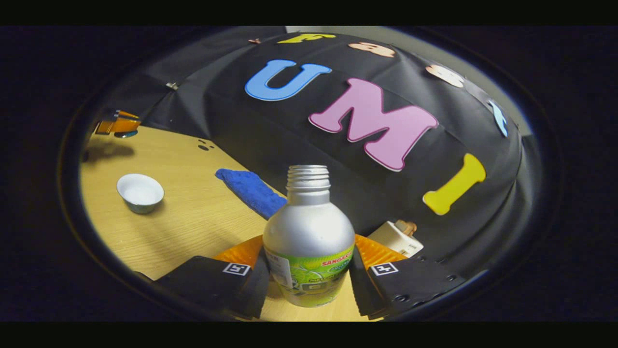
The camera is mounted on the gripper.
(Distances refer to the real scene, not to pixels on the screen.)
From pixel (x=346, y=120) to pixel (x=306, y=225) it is 458 millimeters.
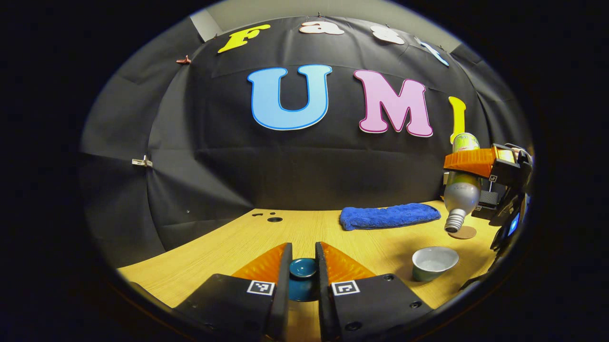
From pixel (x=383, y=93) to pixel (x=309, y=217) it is 633 millimeters.
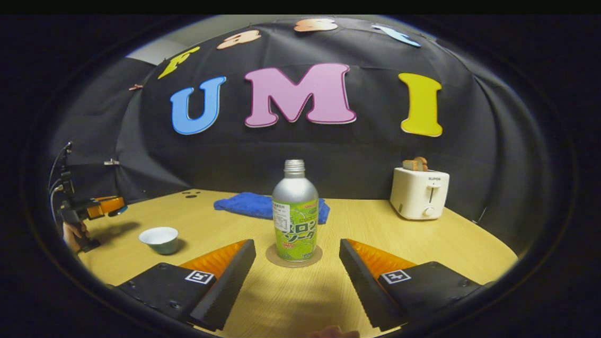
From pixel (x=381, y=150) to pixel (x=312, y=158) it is 238 millimeters.
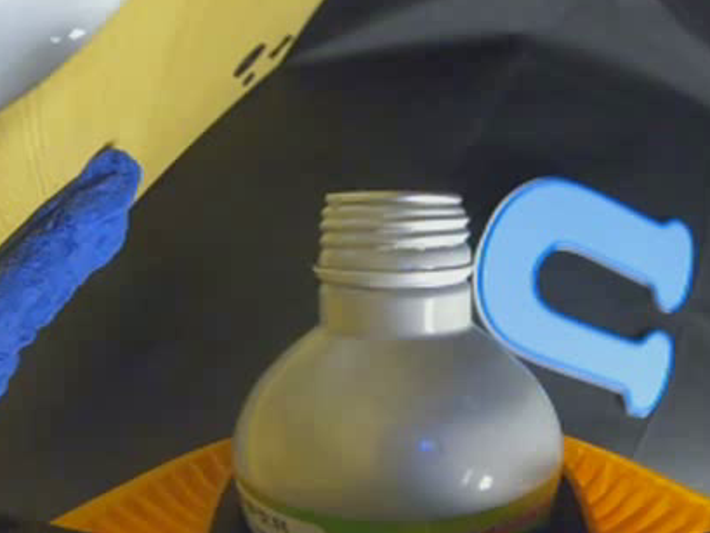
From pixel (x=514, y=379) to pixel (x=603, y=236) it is 537 millimeters.
